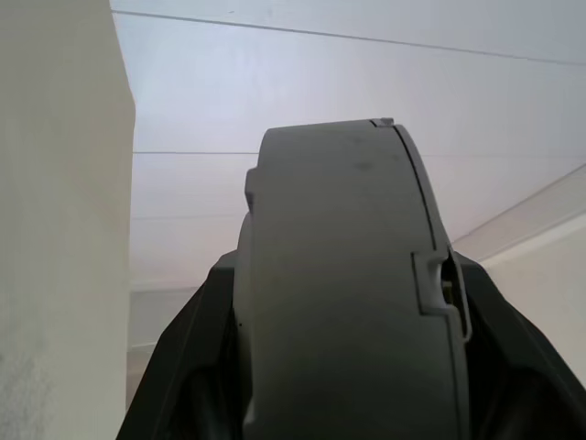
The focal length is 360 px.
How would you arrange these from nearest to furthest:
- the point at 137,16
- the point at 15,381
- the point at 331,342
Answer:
1. the point at 331,342
2. the point at 15,381
3. the point at 137,16

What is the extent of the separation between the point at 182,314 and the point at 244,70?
0.744 meters

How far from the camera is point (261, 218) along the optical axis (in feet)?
0.235

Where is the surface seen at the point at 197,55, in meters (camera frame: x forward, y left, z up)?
(0.685, 0.193, 0.322)

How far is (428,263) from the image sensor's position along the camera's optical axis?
6.5cm

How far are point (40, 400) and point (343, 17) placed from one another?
69.1cm

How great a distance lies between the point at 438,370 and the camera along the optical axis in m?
0.060

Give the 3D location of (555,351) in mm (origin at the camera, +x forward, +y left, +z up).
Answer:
(64, -46, -23)

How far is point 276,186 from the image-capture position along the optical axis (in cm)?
7.7

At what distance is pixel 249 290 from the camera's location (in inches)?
2.59

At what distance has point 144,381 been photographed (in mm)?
61

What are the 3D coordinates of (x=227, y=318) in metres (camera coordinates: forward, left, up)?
(0.068, 0.013, -0.018)

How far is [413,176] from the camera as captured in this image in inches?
2.89

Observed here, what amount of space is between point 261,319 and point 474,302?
4.1cm

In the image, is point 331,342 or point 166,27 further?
point 166,27

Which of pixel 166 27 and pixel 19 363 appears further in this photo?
pixel 166 27

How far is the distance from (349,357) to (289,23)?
27.72 inches

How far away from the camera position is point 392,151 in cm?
7.8

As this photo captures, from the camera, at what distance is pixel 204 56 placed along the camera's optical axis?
69.0 cm

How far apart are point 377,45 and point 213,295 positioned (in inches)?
29.56

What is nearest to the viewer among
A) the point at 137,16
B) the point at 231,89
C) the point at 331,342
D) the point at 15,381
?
the point at 331,342

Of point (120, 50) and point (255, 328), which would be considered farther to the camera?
point (120, 50)

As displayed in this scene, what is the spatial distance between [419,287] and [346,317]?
14mm
